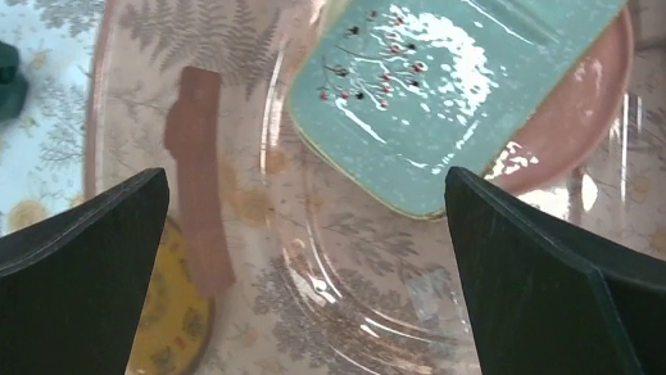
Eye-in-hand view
The gripper stays where it is. In which sideways direction in the picture should the tray at (x=476, y=31) be moved to line up with it? Answer: Left
On the image's horizontal axis, does the pink-and-cream plate at (x=580, y=122) fall left or right of the tray at (x=476, y=31)? Answer: Right
Keeping the pink-and-cream plate at (x=580, y=122) where it is, which way must the bin at (x=111, y=96) be moved to reach it, right or left? Answer: Right
In the photo, compared with the bin at (x=111, y=96), is the tray at (x=476, y=31) down or up? Answer: Up
